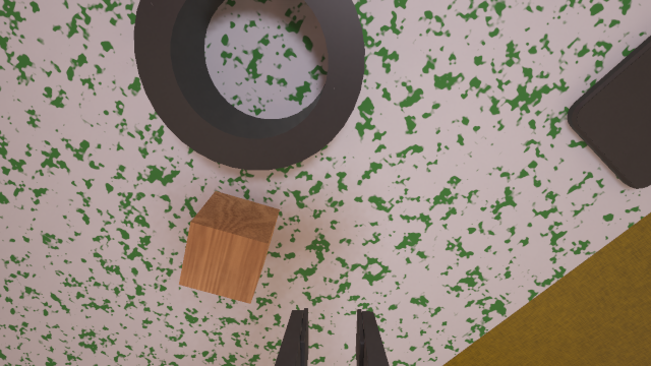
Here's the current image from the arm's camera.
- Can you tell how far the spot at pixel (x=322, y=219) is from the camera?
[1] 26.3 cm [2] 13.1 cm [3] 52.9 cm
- 1
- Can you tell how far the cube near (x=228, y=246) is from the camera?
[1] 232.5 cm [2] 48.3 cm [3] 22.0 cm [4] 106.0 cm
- 3
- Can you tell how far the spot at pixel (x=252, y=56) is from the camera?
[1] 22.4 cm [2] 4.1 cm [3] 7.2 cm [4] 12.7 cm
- 1
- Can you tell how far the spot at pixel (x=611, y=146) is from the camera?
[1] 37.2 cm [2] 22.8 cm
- 2
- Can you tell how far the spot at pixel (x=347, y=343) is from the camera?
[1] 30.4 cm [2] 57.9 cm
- 1
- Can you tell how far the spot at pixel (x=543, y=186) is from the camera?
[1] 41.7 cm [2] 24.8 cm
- 2
